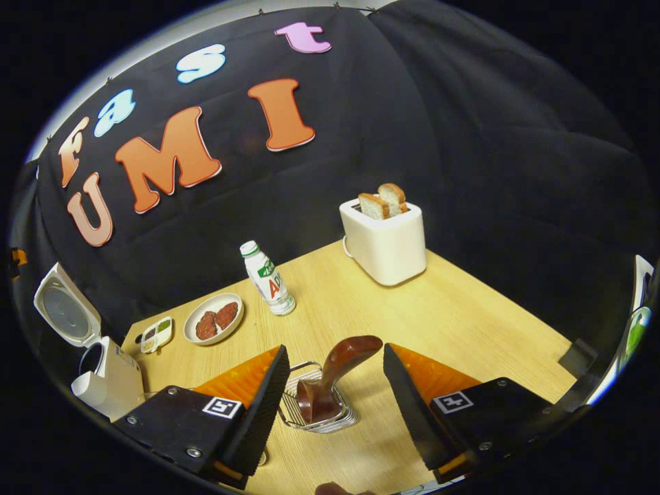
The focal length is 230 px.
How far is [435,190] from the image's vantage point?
78.2 centimetres

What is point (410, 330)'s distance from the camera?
0.330 metres

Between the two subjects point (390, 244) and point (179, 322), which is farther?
point (179, 322)

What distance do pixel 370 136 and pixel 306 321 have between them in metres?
0.659

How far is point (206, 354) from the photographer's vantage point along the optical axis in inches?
15.65

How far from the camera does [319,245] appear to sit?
0.775m

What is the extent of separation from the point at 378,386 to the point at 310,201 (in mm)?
610

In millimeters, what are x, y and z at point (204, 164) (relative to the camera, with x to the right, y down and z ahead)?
(-383, -290, 554)

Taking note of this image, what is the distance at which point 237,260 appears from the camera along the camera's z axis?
0.720m

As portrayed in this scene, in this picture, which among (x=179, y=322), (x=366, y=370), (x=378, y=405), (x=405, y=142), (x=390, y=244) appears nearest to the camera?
(x=378, y=405)

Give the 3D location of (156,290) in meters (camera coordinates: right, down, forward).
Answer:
(-0.711, 0.193, 0.683)

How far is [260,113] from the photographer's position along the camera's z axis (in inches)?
20.99

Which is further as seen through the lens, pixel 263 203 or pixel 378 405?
pixel 263 203

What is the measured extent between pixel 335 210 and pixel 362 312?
0.436 m

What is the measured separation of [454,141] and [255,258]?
2.572 ft

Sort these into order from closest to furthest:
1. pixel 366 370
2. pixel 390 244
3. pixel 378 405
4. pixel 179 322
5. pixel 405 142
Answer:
pixel 378 405
pixel 366 370
pixel 390 244
pixel 179 322
pixel 405 142

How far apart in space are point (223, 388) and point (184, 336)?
1.892 ft

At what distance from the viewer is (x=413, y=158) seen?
2.331ft

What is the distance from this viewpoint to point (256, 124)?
1.793 ft

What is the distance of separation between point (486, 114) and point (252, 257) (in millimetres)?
833

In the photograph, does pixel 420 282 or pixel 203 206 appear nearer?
pixel 420 282

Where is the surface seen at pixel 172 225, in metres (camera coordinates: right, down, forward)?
(-0.528, -0.086, 0.605)

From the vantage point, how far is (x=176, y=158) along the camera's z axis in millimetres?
514
